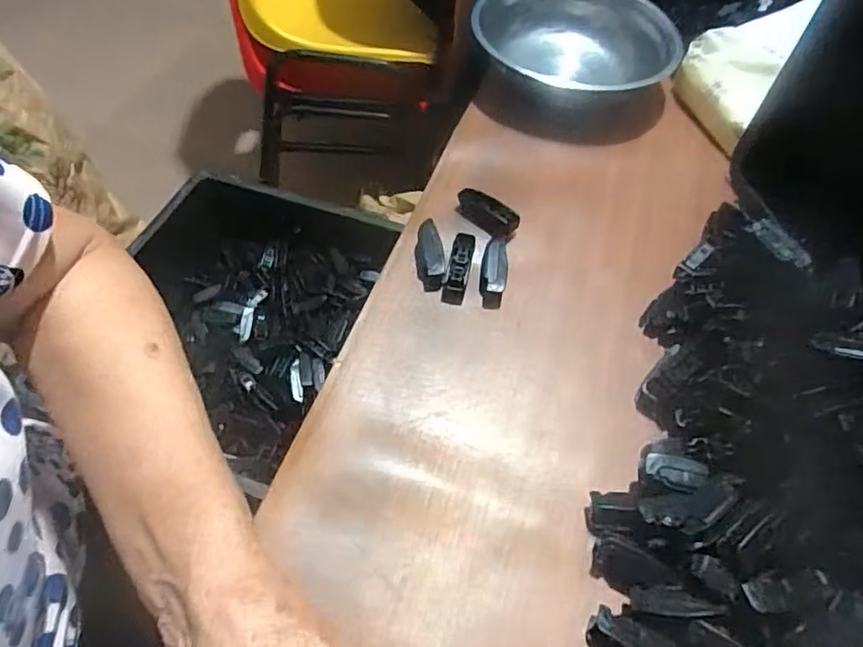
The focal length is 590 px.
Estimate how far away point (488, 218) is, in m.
0.478
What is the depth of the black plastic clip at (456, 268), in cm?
45.2
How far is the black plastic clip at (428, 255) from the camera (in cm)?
45.6
